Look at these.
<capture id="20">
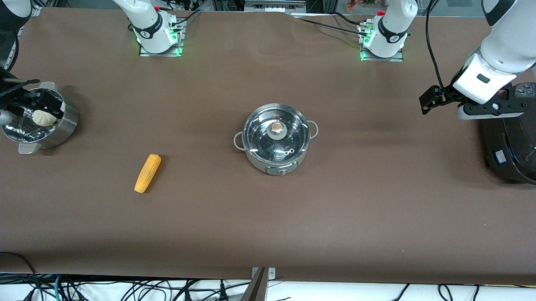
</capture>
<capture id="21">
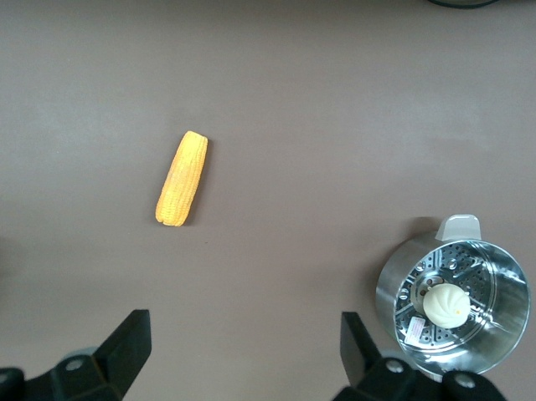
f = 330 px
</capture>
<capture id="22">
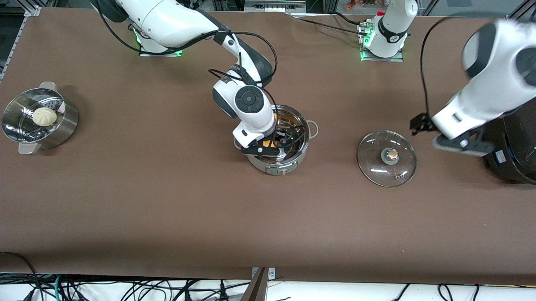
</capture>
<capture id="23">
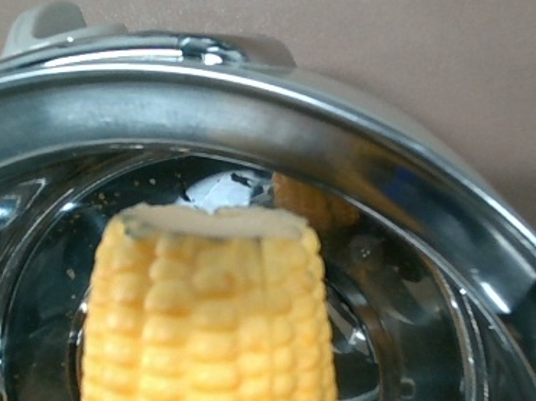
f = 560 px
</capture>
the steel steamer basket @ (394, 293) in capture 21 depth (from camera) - 52.4 centimeters
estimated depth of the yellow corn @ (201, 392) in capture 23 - 9.7 centimeters
